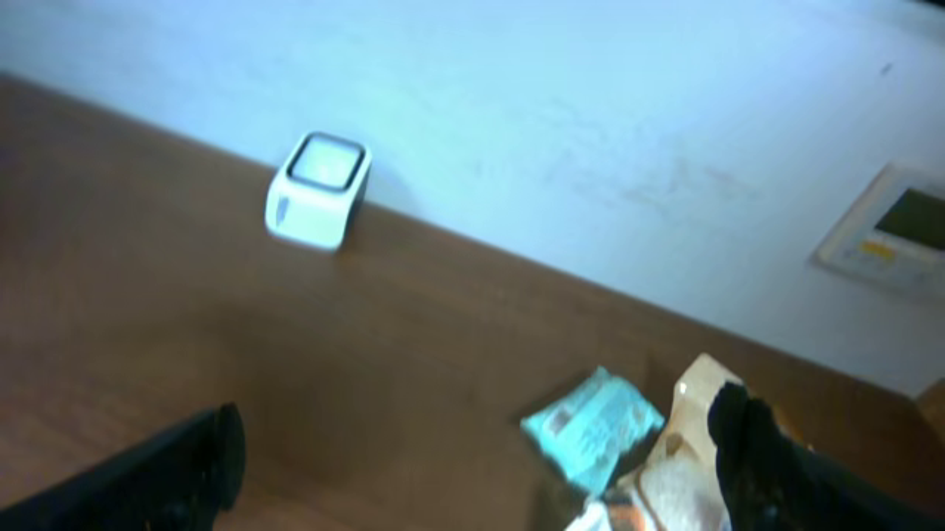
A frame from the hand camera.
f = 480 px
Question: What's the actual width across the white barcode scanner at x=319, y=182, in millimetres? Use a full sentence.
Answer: The white barcode scanner at x=319, y=182 has a width of 95mm.

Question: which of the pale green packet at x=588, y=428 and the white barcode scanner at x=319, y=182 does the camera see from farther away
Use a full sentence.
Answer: In this photo, of the pale green packet at x=588, y=428 and the white barcode scanner at x=319, y=182, the more distant one is the white barcode scanner.

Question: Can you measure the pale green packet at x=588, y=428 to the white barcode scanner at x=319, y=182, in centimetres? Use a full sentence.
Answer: As the crow flies, the pale green packet at x=588, y=428 to the white barcode scanner at x=319, y=182 is 37.9cm.

